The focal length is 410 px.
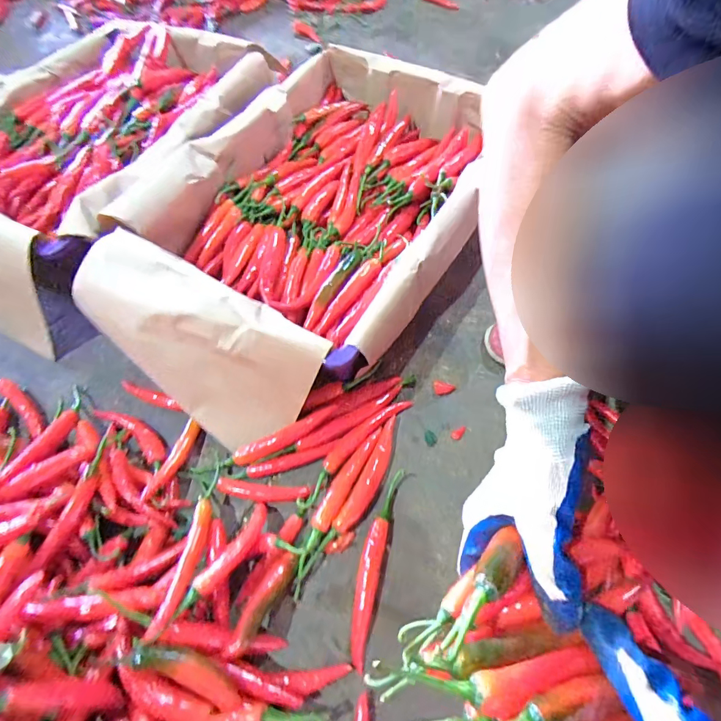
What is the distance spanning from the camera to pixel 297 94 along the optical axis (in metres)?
0.614

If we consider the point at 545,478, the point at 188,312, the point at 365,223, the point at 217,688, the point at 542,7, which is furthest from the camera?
the point at 542,7

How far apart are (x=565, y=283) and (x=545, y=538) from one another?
156 millimetres

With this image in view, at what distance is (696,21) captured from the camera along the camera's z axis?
166 millimetres

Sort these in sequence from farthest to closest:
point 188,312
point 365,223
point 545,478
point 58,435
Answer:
point 365,223
point 58,435
point 188,312
point 545,478

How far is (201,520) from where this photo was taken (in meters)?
0.420

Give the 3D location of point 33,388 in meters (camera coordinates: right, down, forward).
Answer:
(-0.432, 0.037, 0.540)

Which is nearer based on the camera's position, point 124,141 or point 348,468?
point 348,468

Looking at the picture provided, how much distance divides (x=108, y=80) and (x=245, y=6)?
0.522 meters

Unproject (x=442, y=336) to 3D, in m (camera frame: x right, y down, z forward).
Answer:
(0.110, -0.033, 0.554)

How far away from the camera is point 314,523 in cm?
43.4

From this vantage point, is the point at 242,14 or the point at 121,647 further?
the point at 242,14

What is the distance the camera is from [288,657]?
39.3 cm

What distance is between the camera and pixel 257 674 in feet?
1.201

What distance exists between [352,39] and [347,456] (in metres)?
0.957

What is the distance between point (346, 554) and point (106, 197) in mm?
512

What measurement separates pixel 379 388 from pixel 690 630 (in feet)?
1.255

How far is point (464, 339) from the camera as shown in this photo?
0.550m

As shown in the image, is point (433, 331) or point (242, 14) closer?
point (433, 331)

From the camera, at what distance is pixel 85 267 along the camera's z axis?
0.460 metres

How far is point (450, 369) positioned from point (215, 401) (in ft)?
0.950

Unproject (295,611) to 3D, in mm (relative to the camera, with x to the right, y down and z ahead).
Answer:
(-65, 251, 408)

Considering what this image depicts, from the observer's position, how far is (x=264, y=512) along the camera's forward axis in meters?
0.437
